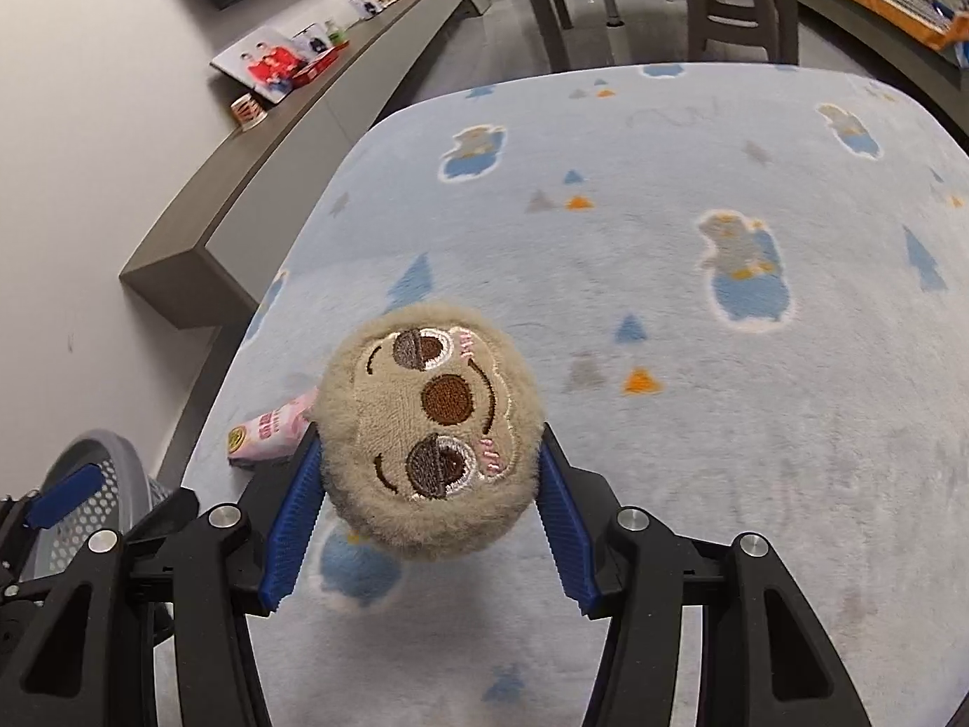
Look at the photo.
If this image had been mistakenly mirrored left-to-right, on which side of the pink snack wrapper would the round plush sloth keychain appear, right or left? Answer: left
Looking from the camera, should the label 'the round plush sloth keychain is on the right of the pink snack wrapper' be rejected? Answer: no
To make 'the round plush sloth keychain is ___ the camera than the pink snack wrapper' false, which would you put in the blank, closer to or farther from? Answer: farther from
